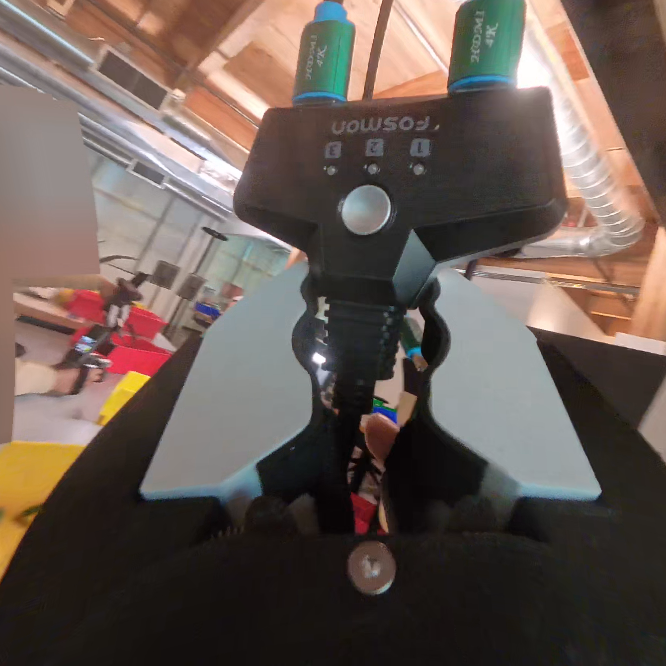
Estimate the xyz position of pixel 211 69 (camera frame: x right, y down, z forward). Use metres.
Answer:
(-1.159, -2.627, 3.808)

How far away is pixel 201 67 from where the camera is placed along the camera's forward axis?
3.858m

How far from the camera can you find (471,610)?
4.9 centimetres

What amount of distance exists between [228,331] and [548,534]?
7.4 cm

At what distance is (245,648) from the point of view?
48mm

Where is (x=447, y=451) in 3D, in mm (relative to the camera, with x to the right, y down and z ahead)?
(21, 20, 70)

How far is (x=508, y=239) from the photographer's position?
0.323 feet

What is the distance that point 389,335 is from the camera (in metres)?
0.117

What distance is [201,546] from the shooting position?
0.057 m

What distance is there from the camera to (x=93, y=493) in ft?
0.225

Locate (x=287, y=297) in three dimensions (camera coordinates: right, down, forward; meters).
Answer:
(-0.011, -0.011, 0.108)

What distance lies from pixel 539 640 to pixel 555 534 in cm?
1.6

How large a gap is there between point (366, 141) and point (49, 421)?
3.662 feet

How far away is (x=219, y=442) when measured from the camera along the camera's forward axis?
7.4 cm

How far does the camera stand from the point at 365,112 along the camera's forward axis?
0.110 m
